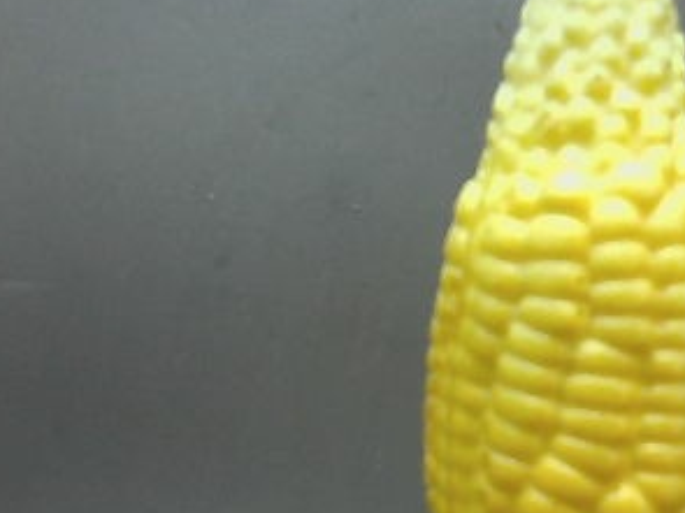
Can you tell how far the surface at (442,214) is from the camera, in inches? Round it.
about 12 in
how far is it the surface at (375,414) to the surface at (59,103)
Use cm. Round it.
about 13 cm
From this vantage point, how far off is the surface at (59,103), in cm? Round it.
about 32 cm
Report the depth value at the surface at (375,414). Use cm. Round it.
about 31 cm
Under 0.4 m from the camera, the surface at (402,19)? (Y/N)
Y
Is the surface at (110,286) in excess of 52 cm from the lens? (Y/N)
N
